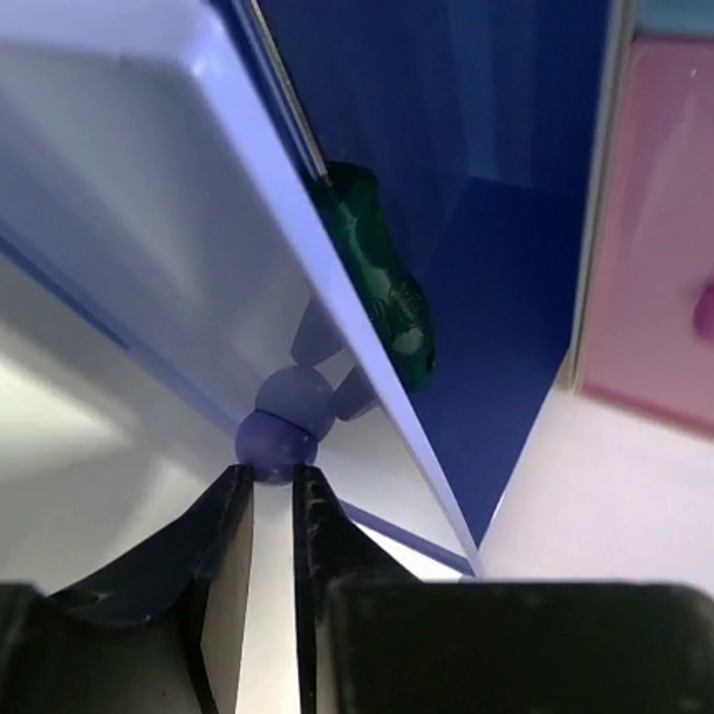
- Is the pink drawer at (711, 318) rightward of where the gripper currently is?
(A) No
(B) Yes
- B
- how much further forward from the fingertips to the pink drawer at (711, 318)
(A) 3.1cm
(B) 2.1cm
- A
